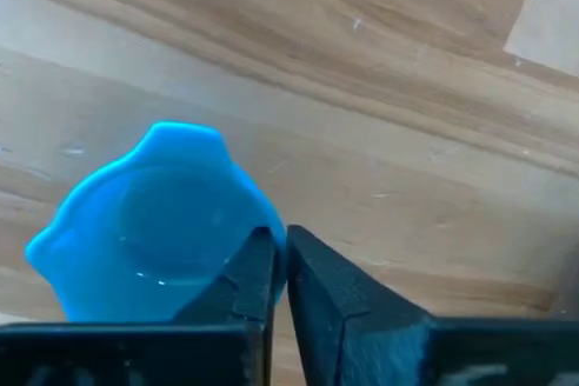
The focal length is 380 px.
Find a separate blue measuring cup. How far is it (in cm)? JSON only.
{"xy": [159, 217], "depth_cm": 11.8}
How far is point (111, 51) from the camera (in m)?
0.113
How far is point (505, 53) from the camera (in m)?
0.123
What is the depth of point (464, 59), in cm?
12.3
